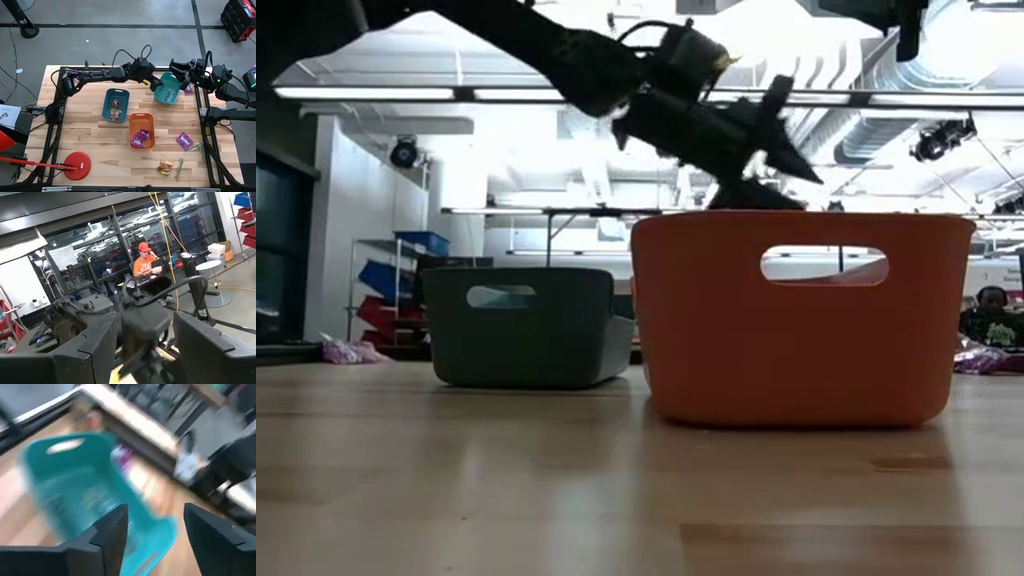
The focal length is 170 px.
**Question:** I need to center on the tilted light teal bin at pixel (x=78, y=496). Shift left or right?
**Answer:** left

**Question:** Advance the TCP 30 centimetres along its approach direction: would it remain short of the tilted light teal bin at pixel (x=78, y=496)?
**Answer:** no

